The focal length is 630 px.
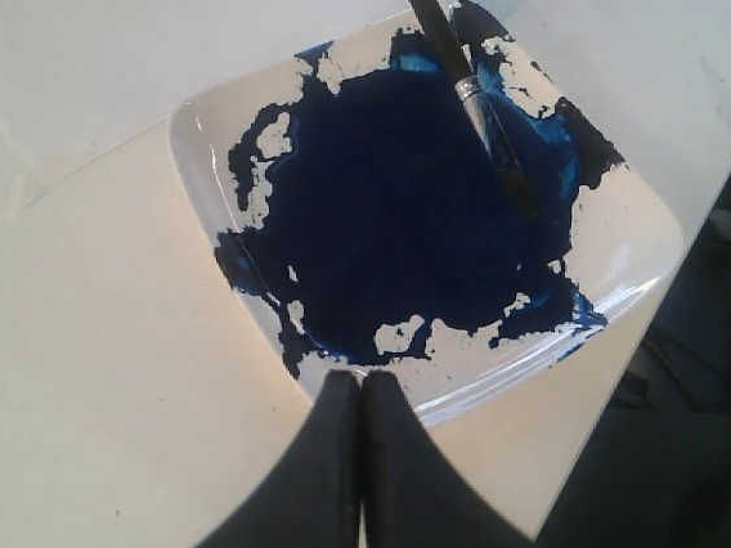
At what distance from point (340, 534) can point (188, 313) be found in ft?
0.91

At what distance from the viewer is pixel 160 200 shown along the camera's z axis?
1.175ft

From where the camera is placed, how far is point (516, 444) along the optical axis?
32.1cm

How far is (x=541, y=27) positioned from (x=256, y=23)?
200 millimetres

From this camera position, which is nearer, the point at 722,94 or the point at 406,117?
the point at 406,117

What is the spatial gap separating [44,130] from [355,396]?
1.124ft

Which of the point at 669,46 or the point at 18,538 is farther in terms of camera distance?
the point at 669,46

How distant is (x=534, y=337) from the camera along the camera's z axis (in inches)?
13.23

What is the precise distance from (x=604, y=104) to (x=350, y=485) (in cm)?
40.0

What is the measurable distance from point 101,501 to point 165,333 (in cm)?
8.2

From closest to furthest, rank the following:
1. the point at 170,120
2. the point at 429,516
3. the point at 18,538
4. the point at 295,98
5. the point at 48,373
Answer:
the point at 429,516 < the point at 18,538 < the point at 48,373 < the point at 170,120 < the point at 295,98

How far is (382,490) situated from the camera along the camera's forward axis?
0.08 metres

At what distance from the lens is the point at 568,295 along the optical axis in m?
0.35

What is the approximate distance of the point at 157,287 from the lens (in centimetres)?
33.6

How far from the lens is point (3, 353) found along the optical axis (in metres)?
0.31

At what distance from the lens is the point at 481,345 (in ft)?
1.10

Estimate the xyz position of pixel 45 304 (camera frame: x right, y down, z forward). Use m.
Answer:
(-0.165, 0.015, 0.327)

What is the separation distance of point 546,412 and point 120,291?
23.0 centimetres

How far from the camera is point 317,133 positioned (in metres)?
0.38

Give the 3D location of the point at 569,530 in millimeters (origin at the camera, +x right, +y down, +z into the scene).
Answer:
(100, 125, 321)

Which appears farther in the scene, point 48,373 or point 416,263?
point 416,263

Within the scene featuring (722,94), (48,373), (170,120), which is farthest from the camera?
(722,94)

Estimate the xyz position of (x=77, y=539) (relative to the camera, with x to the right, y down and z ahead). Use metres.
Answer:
(-0.127, 0.117, 0.285)
